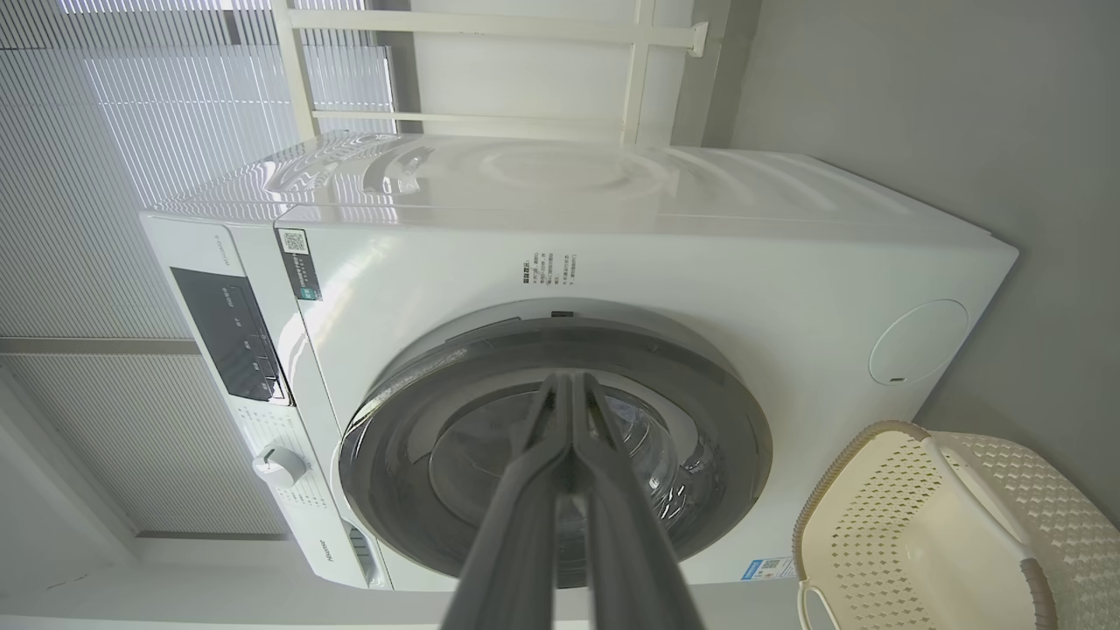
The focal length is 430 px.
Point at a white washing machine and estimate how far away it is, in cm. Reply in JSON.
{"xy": [406, 269], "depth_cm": 35.8}
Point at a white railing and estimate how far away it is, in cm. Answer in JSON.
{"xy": [640, 33], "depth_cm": 90.2}
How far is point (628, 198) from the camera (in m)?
0.427
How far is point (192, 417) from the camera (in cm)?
138.8
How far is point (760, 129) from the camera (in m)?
0.829
